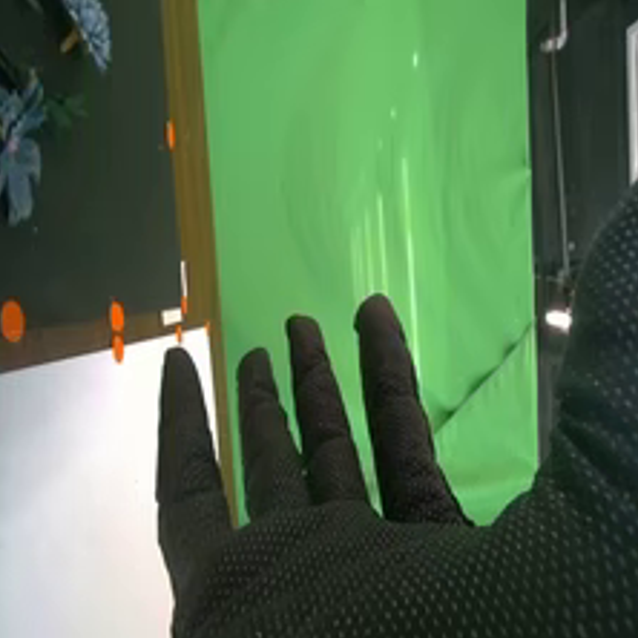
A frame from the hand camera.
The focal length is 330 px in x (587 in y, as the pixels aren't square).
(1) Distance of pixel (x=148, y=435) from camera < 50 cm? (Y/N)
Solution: Y
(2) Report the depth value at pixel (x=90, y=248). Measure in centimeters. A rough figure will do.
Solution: Pixel (x=90, y=248) sits 25 cm from the camera.
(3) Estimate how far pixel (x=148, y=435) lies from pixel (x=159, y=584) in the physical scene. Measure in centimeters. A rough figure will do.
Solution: Pixel (x=148, y=435) lies at a distance from pixel (x=159, y=584) of about 8 cm.
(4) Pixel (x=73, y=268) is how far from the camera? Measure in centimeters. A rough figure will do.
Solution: Pixel (x=73, y=268) sits 23 cm from the camera.
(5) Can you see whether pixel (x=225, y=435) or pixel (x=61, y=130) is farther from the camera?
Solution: Depth comparison of pixel (x=225, y=435) and pixel (x=61, y=130): the farther is pixel (x=225, y=435).
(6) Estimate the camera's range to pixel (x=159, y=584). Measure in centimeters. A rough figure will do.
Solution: Pixel (x=159, y=584) lies at roughly 30 cm from the camera.
